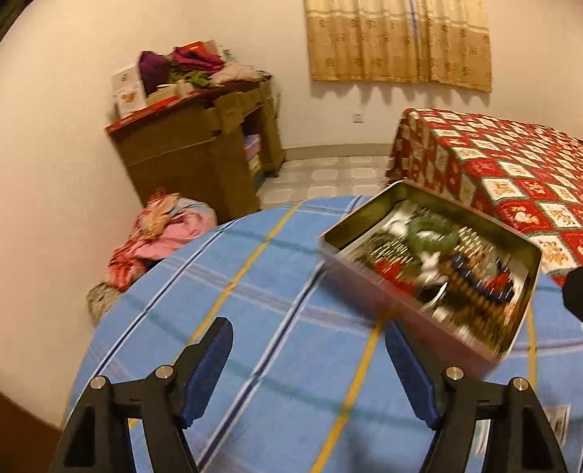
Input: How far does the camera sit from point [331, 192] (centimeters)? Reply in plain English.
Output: From where the picture was taken, point [331, 192] is about 162.7 cm away.
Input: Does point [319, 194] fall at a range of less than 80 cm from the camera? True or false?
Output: false
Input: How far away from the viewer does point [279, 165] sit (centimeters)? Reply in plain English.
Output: From the lens, point [279, 165] is about 200.2 cm away.
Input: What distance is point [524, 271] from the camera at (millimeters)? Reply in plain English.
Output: The distance from the camera to point [524, 271] is 183 mm.
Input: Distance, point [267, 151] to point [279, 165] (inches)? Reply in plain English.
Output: The distance of point [267, 151] from point [279, 165] is about 8.2 in.
